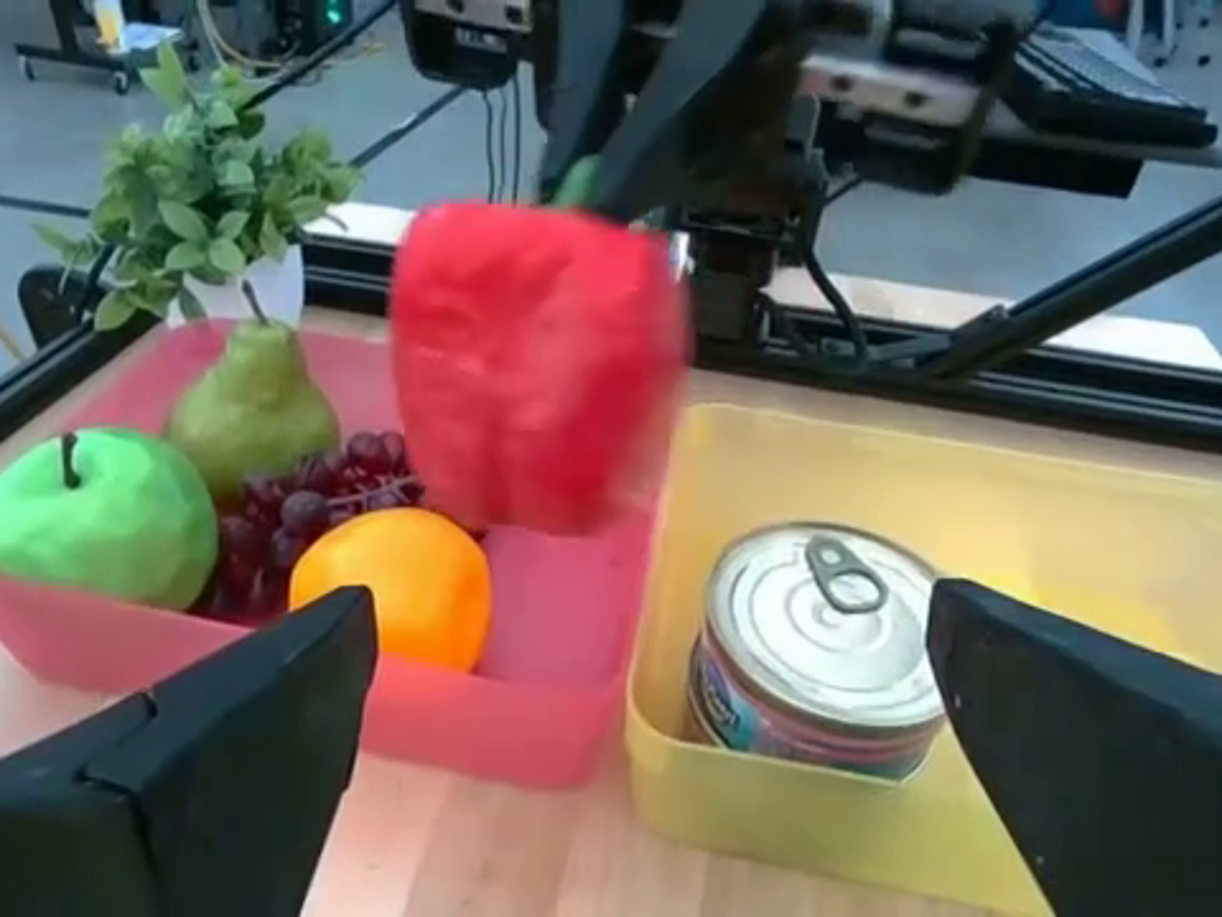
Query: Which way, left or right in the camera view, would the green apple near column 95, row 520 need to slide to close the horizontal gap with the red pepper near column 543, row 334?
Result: right
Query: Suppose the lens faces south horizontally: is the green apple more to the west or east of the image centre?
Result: east
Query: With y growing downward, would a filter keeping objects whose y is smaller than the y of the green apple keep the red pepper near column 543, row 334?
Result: yes
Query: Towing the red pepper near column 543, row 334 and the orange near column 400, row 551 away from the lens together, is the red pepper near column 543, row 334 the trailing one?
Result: yes
